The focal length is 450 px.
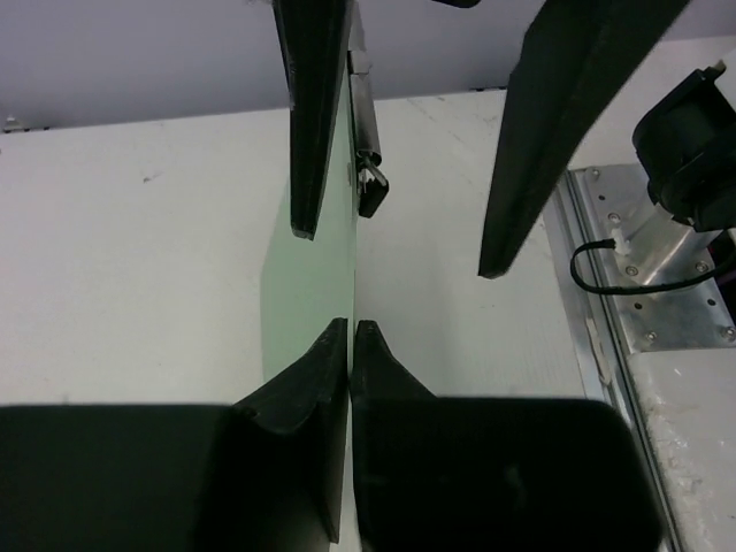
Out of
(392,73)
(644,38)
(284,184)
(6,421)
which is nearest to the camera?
(6,421)

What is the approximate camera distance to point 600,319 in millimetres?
395

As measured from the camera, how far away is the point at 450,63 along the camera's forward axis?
57.1 cm

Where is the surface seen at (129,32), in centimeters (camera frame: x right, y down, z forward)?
(-29.4, -30.2, 53.9)

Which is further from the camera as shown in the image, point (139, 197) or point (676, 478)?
point (139, 197)

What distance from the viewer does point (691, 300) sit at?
0.381m

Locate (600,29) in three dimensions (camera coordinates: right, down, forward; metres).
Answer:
(0.045, -0.049, 0.086)

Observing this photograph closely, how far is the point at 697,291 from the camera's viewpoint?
0.384 m

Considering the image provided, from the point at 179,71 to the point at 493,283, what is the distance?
1.590ft

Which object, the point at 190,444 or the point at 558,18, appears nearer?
the point at 190,444

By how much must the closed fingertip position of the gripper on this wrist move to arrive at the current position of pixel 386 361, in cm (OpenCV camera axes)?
(1.0, 0.2, -4.4)

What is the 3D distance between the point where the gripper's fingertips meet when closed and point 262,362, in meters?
0.273

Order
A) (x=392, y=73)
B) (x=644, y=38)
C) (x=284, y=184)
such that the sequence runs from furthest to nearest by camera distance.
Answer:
(x=392, y=73), (x=284, y=184), (x=644, y=38)

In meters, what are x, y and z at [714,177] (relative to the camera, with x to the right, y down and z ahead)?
(0.219, -0.066, 0.283)

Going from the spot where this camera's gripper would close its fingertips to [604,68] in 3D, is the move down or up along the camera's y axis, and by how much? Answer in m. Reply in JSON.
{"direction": "up", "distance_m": 0.060}

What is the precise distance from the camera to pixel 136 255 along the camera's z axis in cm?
47.7

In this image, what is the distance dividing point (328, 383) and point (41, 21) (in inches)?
26.32

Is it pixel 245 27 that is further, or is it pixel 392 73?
pixel 392 73

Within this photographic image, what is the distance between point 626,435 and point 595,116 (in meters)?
0.083

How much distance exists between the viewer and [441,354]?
39.0 centimetres

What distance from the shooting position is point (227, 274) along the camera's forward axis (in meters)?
0.454

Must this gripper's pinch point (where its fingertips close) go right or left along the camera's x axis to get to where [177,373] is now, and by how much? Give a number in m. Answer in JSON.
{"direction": "left", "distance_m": 0.169}

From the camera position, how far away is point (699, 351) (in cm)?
36.2

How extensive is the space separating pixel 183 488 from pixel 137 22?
2.125ft

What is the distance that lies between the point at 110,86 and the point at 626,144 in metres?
0.648

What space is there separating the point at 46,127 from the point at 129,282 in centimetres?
35.7

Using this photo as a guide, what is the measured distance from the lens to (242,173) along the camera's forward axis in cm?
52.4
